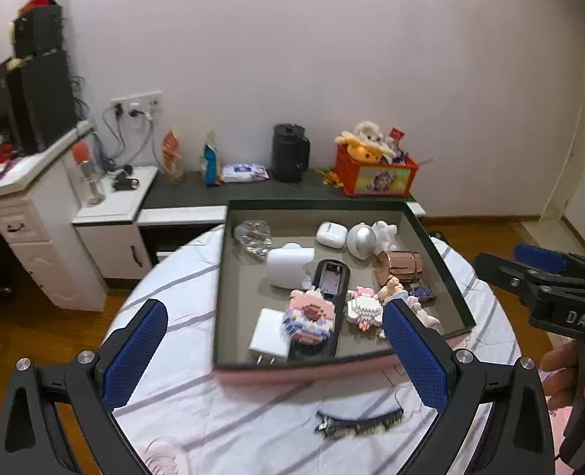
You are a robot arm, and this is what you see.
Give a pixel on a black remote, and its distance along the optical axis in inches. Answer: column 331, row 282, 12.7 in
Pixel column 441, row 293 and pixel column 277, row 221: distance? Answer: roughly 10.0 in
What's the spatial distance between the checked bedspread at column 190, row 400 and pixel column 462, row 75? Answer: no checked bedspread visible
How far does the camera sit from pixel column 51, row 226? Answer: roughly 24.3 in
